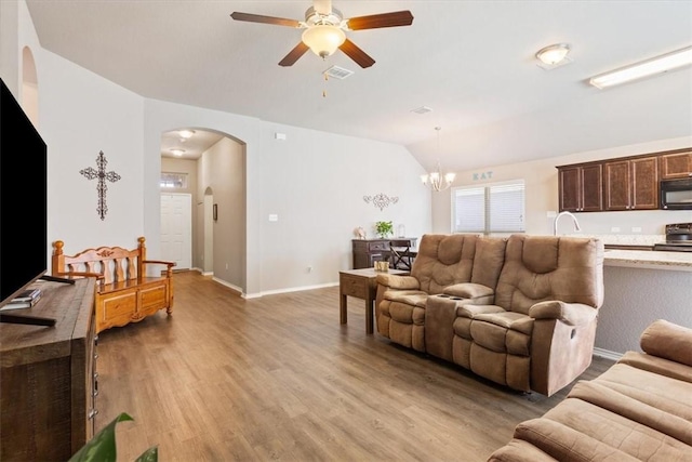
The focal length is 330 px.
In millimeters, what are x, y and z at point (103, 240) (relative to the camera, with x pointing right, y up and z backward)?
(-3011, -121, -4125)

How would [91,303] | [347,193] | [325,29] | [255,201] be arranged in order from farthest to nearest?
[347,193], [255,201], [325,29], [91,303]

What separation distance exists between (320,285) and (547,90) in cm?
490

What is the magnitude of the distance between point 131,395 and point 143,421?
1.39 feet

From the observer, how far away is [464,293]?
290 centimetres

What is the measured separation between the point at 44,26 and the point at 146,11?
3.44ft

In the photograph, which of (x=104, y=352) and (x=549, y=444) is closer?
(x=549, y=444)

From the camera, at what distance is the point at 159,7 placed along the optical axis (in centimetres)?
276

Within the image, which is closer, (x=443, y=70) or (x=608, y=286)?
(x=608, y=286)

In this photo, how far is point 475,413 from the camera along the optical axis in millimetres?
2156

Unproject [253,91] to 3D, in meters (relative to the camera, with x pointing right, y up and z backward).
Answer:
(-1.26, 1.90, -4.52)

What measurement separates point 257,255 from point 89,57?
11.2 ft

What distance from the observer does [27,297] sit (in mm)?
1450

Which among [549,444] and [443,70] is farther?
[443,70]

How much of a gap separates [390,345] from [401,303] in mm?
491

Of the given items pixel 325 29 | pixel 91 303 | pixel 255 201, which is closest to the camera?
pixel 91 303

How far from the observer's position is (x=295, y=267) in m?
6.28

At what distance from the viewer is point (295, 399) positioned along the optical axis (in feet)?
7.74

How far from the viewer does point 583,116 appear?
5230 mm

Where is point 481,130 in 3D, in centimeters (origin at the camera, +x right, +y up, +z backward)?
(264, 196, -647)

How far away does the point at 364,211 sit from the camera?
7312mm

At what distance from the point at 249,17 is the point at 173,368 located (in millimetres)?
2882

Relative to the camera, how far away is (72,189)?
12.3 feet
